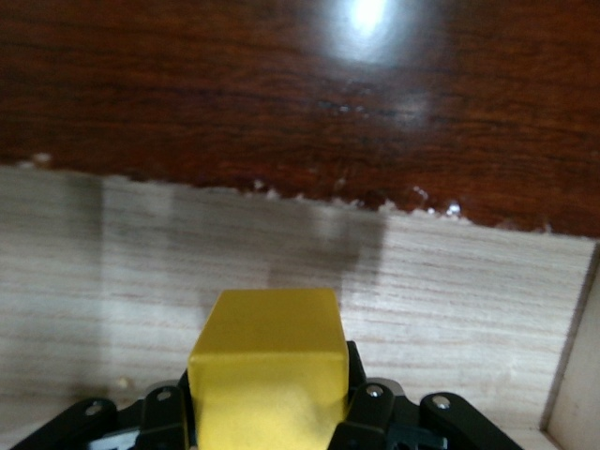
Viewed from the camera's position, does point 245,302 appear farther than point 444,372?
No

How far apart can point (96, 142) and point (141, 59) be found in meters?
0.039

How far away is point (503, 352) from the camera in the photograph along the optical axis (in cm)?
18.2

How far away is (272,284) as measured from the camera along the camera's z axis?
17.1cm

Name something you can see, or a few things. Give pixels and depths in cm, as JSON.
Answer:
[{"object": "glossy dark panel", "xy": [281, 93], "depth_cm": 15.0}, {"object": "tray floor", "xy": [142, 280], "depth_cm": 16.7}, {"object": "block", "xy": [266, 367], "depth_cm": 10.7}]

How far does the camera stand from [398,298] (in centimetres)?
17.5

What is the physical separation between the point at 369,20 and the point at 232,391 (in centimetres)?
14.7

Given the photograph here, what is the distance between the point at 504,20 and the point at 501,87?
2.7cm

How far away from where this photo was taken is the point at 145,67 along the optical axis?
0.477 ft

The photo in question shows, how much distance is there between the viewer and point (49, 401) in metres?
0.174

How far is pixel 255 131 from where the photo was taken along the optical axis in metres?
0.153

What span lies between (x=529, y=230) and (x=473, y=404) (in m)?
0.095

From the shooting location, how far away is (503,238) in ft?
0.558

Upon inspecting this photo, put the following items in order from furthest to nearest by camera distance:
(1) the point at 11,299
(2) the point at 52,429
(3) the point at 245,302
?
(1) the point at 11,299 > (3) the point at 245,302 > (2) the point at 52,429

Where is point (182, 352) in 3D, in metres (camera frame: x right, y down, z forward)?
(-0.058, 0.061, 0.175)

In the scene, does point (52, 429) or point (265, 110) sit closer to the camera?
point (52, 429)

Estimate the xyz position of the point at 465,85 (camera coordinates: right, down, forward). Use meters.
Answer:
(0.069, -0.060, 0.153)

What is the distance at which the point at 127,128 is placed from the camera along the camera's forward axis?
0.491 feet
